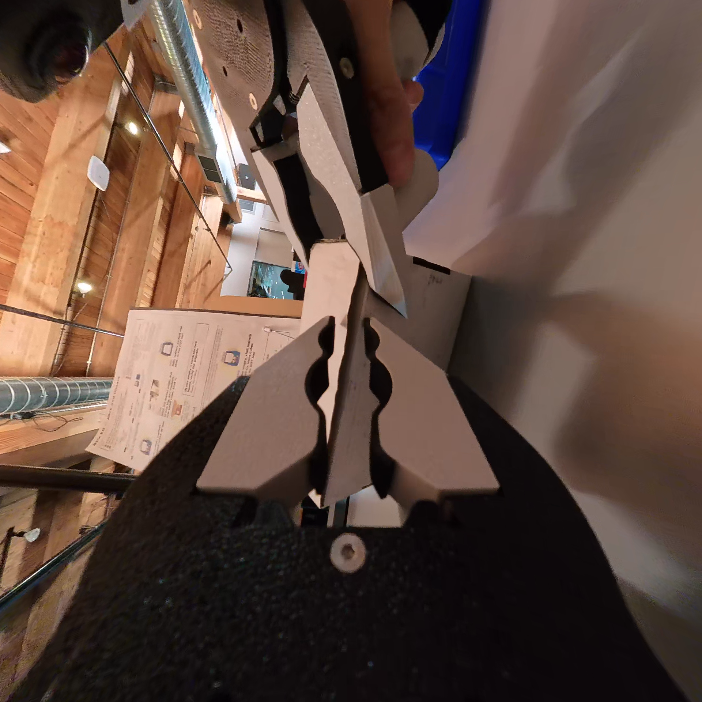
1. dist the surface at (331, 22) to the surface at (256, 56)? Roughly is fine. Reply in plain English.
The distance is about 4 centimeters.
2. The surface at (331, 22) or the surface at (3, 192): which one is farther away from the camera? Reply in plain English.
The surface at (3, 192) is farther.
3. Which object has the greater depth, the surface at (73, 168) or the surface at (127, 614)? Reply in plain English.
Probably the surface at (73, 168).
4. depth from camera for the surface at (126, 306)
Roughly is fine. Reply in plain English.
397 centimeters.
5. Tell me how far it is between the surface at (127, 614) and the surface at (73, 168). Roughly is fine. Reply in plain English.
I'd say 425 centimeters.
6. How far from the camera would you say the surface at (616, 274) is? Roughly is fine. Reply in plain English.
Roughly 11 centimeters.
